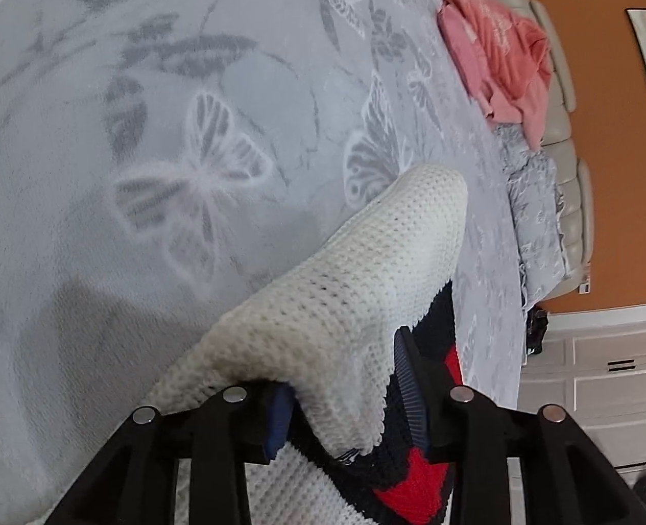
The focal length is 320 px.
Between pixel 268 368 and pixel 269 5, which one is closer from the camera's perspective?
pixel 268 368

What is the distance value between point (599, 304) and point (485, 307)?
2.125 meters

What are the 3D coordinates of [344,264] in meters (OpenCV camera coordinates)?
(0.009, 0.001, 0.129)

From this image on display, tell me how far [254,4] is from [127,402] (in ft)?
0.612

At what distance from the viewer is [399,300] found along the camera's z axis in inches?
5.48

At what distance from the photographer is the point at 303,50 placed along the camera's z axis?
15.4 centimetres

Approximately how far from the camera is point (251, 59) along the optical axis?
12.3 centimetres

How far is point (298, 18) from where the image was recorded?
0.151 meters

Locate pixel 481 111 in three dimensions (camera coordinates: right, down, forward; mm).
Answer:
(494, -477, 816)

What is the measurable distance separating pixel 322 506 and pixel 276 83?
0.216m

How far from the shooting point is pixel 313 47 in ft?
0.532

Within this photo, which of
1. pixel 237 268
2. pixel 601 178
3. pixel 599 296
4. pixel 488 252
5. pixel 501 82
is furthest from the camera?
pixel 599 296

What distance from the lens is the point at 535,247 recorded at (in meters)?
1.118

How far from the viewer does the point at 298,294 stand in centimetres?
11.2

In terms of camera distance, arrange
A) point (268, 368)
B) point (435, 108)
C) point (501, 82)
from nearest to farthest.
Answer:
point (268, 368) < point (435, 108) < point (501, 82)

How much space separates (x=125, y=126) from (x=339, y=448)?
15.1cm

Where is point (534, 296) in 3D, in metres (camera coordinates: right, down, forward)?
(0.969, 0.166, 1.206)

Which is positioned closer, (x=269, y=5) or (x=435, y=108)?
(x=269, y=5)

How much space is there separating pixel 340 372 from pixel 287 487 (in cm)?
6.7

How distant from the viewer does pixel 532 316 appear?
6.077 ft

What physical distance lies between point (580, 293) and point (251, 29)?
8.137 ft

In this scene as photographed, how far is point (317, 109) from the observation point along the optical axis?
0.162m

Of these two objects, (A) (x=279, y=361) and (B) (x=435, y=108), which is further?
(B) (x=435, y=108)
